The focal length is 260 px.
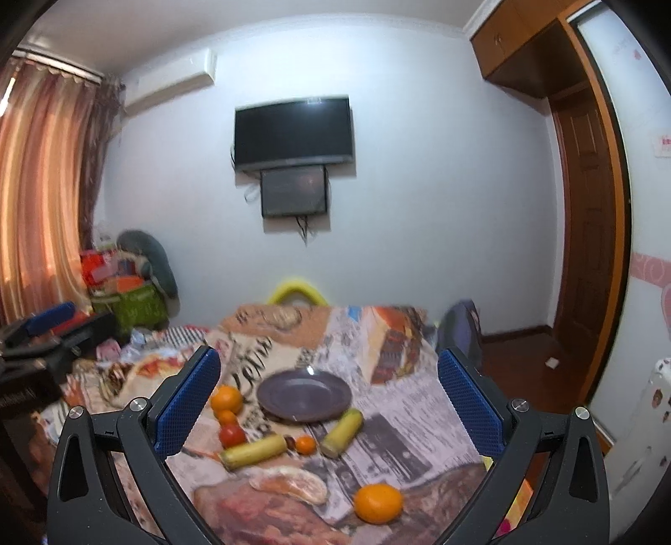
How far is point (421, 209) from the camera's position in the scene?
1477mm

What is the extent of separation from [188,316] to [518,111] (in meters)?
2.946

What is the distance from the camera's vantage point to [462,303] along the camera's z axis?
1461 millimetres

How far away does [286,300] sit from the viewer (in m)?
1.606

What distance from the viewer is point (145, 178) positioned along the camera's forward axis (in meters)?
1.481

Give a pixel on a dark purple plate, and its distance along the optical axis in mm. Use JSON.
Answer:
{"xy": [304, 395], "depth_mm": 498}

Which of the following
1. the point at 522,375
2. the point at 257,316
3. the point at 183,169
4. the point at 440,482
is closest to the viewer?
the point at 440,482

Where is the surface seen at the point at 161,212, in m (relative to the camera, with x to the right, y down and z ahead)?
(-1.182, -0.461, 1.532)

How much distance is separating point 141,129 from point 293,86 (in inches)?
49.52

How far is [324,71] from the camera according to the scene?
129.8 centimetres

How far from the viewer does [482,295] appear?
1.582 meters

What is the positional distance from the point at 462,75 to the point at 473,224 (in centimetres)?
112.2

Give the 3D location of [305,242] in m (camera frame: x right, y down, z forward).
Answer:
(-0.138, -0.209, 1.554)

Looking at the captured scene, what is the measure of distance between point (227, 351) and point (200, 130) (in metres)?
1.538

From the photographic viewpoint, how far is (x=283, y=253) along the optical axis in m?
1.573

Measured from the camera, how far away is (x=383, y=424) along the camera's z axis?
406 mm

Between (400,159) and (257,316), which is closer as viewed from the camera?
(257,316)
